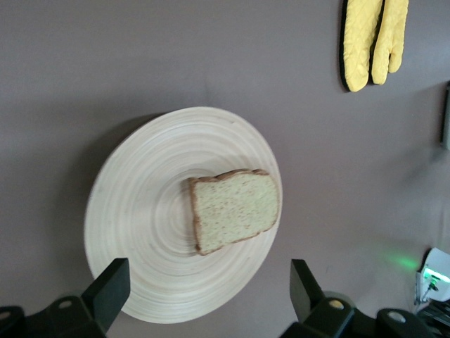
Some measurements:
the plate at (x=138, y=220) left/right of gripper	Left
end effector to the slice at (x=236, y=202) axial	24.3 cm
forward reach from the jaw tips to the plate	17.5 cm
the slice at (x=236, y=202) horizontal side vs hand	Right
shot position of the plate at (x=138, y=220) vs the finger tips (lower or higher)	Higher
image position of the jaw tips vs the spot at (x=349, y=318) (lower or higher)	Higher
